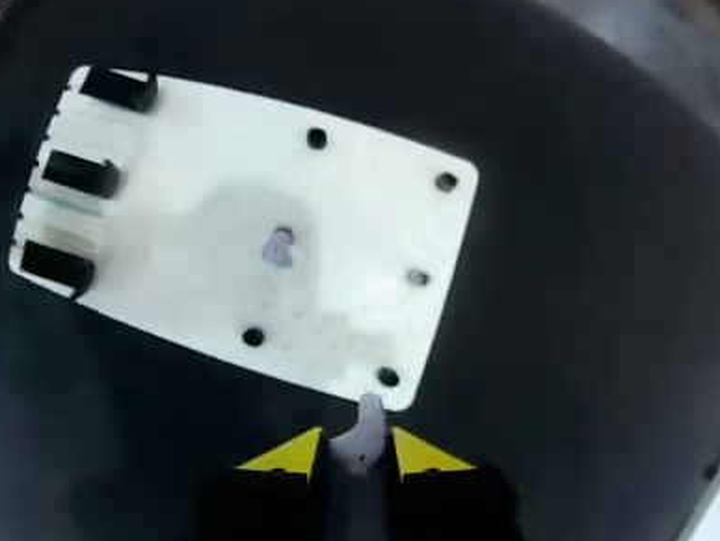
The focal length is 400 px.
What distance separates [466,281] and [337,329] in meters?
0.083

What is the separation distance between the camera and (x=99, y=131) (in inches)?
8.35

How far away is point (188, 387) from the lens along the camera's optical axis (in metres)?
0.219

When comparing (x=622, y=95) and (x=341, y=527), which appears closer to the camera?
(x=341, y=527)

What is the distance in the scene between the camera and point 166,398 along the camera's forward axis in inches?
8.57

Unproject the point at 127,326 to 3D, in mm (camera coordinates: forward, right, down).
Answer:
(216, -147, 33)

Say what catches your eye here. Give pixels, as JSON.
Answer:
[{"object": "small pale earbud", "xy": [363, 419]}]

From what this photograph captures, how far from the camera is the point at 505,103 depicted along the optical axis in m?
0.239

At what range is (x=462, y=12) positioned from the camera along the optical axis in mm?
239

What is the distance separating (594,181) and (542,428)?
18.0 cm

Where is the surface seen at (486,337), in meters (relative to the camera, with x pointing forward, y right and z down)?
(0.234, 0.079, 0.041)

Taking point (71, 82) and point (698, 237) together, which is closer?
point (71, 82)

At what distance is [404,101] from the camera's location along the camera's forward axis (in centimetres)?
23.4

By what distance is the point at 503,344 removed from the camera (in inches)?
9.26

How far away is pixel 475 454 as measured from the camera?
0.233 metres

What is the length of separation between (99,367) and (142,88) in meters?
0.178

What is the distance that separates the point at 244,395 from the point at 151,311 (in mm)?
77
